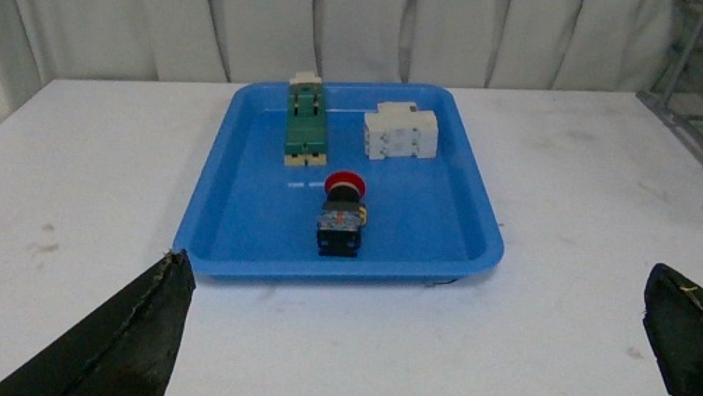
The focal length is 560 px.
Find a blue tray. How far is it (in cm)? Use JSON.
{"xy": [249, 223], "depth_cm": 51.4}
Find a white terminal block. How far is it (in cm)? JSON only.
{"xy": [397, 129], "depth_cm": 59.9}
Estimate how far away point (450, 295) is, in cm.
44.3
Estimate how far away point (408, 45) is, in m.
0.693
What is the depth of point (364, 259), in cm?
47.5
